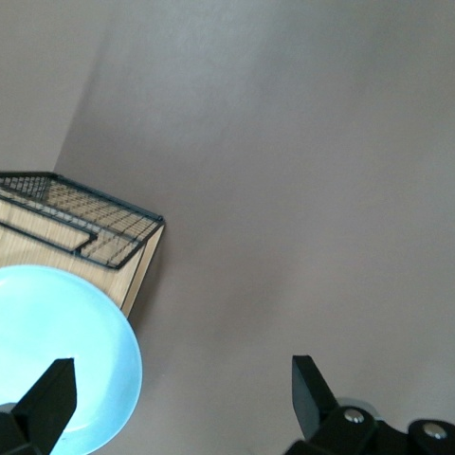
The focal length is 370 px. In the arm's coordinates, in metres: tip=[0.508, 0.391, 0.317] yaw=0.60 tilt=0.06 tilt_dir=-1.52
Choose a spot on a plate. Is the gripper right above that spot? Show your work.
Plate: pixel (19, 318)
Spot straight below the gripper: (205, 233)
Error right in the image: about -0.158 m
Error up in the image: about -0.043 m
Image right, in the arm's axes = (cos(yaw), sin(yaw)) = (cos(0.60), sin(0.60)) = (0.825, 0.565)
Image up, in the arm's axes = (-sin(yaw), cos(yaw)) = (-0.565, 0.825)
Move = error right * image right + error up * image up = -0.158 * (0.825, 0.565) + (-0.043) * (-0.565, 0.825) = (-0.106, -0.125) m
Target = tip + move = (0.508, 0.391) + (-0.106, -0.125) = (0.402, 0.266) m
Distance to move = sqrt((-0.106)^2 + (-0.125)^2) = 0.164 m
Lined up (within 0.02 m)? 0.164 >= 0.02, so no
